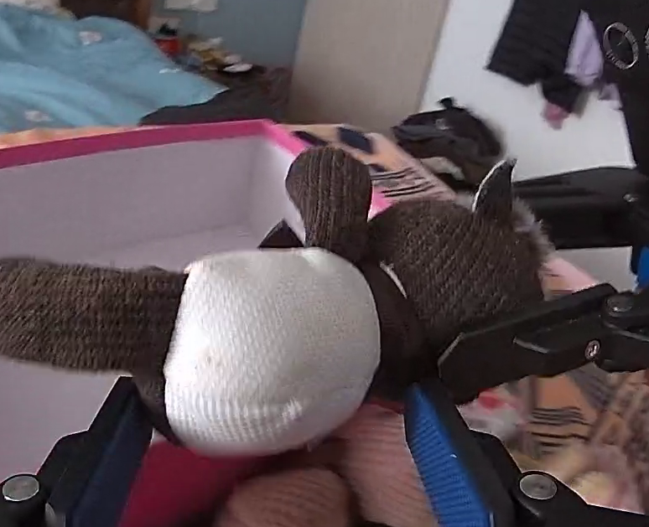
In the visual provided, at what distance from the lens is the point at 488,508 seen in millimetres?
71

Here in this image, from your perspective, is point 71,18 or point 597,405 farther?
point 71,18

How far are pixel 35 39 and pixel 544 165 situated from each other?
170.6cm

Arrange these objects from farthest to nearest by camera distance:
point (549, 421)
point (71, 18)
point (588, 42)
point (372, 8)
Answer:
point (372, 8) → point (71, 18) → point (588, 42) → point (549, 421)

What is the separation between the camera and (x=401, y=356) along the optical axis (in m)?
0.113

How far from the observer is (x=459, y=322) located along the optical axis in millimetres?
117

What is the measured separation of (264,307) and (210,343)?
0.012 meters

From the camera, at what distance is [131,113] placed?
97.4 cm

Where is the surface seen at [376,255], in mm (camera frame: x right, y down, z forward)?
(13, -2, 123)

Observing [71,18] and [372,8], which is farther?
[372,8]

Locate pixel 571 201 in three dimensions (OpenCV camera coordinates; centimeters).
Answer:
(9.0, -2.2, 17.3)

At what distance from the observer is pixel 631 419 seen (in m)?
0.381

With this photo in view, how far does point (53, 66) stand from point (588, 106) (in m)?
1.628

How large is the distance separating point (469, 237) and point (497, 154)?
178.2 centimetres

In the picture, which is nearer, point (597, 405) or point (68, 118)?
point (597, 405)

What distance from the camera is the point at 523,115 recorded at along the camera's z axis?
1680mm

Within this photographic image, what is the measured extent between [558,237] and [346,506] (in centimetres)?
14.0

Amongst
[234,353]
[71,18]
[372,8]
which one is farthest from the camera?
[372,8]

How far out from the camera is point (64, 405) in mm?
259

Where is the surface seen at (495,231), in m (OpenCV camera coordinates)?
(0.043, -0.008, 0.126)

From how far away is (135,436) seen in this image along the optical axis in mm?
94

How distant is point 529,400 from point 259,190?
0.926ft

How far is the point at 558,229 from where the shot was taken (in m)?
0.172
